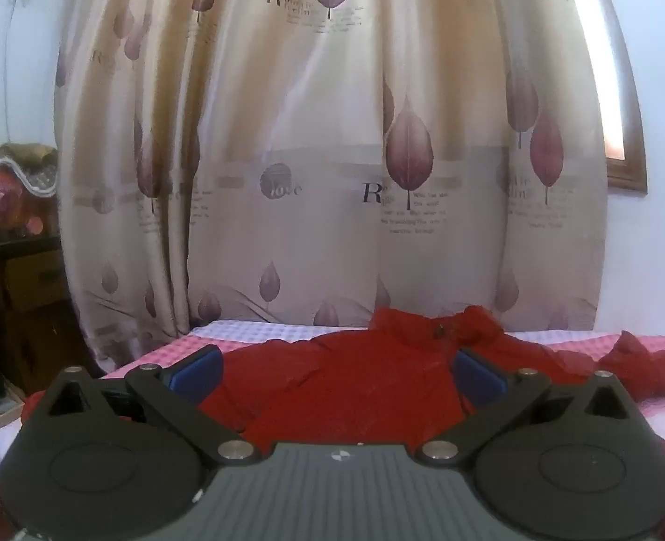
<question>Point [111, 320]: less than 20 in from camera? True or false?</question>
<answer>false</answer>
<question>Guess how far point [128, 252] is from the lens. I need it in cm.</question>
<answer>82.9 cm</answer>
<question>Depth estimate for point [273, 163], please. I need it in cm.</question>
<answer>75.5 cm</answer>
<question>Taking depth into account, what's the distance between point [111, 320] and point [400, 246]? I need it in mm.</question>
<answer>834 mm</answer>
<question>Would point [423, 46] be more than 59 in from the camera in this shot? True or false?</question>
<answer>false</answer>
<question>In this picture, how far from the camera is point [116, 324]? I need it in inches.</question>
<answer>34.8 in</answer>
